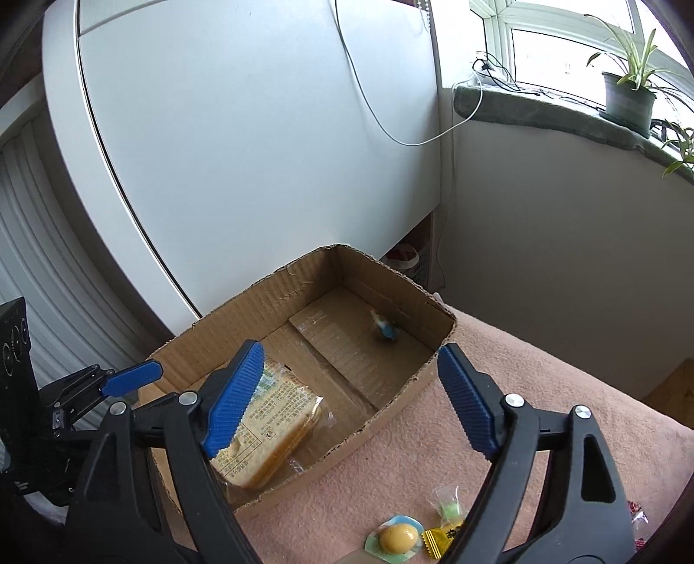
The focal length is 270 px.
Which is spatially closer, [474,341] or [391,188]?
[474,341]

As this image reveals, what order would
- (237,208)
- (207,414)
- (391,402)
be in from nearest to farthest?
(207,414), (391,402), (237,208)

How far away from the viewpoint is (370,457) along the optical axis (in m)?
0.17

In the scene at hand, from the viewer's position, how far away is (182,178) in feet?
0.72

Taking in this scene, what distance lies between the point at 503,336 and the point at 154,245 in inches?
14.43

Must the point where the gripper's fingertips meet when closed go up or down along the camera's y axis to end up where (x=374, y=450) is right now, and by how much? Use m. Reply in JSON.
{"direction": "down", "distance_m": 0.103}

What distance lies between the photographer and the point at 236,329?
9.99 inches

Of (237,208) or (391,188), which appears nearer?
(237,208)

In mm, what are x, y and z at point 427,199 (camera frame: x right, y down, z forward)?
(191, -184, 617)

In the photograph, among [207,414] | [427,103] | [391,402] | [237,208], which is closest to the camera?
[207,414]

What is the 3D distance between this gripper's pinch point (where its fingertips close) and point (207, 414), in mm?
78

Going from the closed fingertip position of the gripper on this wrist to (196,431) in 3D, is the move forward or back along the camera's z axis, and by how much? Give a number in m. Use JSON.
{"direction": "back", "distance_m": 0.070}

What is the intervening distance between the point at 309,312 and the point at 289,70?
0.29m

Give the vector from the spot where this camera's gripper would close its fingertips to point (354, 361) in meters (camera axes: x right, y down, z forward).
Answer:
(0.004, 0.044, 0.111)

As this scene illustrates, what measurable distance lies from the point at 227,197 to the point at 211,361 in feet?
0.59

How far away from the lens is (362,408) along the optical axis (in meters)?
0.20

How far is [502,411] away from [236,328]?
249mm

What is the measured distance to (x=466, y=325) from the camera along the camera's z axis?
250 mm

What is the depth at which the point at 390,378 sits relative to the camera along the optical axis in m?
0.22

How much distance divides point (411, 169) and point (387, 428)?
48.6 centimetres

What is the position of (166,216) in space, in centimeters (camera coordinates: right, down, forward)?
(-18.4, -5.9, 22.0)

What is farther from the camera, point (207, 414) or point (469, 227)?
point (469, 227)

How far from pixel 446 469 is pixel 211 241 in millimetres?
318

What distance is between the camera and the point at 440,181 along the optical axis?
0.64 metres

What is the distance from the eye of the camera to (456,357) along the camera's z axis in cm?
9.8

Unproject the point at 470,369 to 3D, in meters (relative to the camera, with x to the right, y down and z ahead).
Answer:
(0.046, 0.036, 0.088)

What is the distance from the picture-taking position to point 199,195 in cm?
24.1
